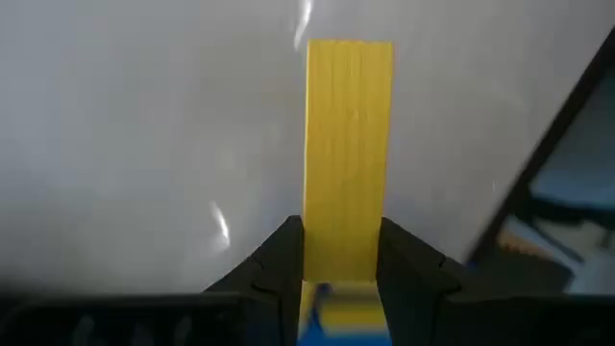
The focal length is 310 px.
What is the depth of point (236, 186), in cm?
24.2
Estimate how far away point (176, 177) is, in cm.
22.9
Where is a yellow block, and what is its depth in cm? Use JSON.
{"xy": [349, 63], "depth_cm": 9.2}
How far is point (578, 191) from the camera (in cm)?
32.8
